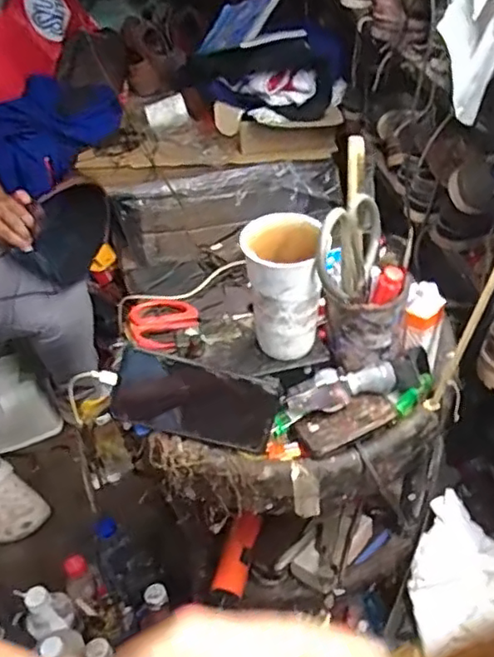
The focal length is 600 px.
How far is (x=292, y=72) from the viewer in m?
1.190

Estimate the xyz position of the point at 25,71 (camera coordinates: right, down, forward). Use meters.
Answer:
(-0.478, -0.566, 1.379)

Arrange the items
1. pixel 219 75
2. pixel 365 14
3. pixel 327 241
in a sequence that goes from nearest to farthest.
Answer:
pixel 327 241 < pixel 365 14 < pixel 219 75

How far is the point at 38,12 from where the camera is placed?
4.414 ft

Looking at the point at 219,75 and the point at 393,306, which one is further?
the point at 219,75

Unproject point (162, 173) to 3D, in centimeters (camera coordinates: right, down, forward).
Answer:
(-17.0, -32.5, 128.3)

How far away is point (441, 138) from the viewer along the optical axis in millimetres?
928

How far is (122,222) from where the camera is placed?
4.280ft

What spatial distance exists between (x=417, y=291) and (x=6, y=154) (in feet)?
3.371

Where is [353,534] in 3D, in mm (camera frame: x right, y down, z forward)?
(143, 273, 787)

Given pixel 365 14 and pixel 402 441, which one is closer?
pixel 402 441

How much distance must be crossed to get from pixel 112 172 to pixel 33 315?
38.6 cm

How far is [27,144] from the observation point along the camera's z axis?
1323mm

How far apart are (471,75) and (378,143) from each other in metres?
0.519

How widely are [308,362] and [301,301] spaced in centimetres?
9.0

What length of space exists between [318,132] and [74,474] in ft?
2.770

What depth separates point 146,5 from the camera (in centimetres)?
162.6

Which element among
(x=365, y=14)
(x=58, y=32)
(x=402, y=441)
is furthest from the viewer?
(x=58, y=32)

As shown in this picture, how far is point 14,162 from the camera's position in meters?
1.331

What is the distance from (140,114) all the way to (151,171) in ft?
0.760

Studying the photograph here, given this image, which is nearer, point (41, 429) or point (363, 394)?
point (363, 394)

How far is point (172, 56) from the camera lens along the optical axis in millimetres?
1404

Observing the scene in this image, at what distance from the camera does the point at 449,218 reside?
893mm
